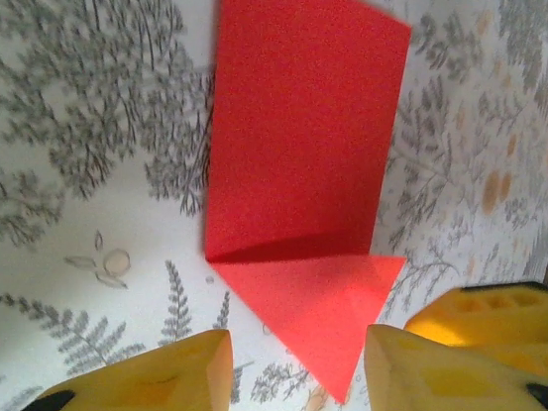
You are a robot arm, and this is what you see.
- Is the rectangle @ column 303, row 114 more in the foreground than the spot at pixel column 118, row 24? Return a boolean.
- False
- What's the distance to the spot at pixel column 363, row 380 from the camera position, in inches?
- It's about 9.0 inches away.
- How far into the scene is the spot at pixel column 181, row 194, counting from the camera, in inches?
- Its depth is about 4.7 inches.
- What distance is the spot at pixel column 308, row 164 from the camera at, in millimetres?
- Close to 156 millimetres.
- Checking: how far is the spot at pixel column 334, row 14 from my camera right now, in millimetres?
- About 150 millimetres from the camera.
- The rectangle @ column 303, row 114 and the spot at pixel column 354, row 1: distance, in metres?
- About 0.054 metres, straight-line.
